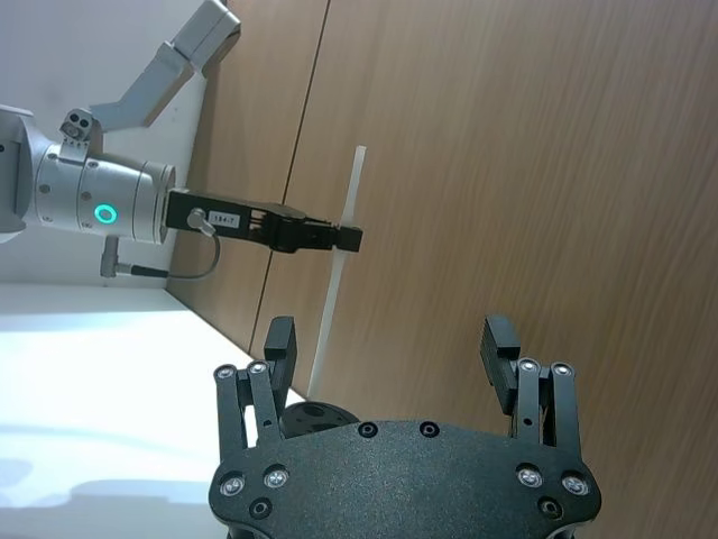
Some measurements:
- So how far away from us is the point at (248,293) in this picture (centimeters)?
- 88.4 cm
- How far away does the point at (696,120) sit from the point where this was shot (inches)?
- 13.9 in
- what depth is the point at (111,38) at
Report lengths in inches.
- 37.4 in
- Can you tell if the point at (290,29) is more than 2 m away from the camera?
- No
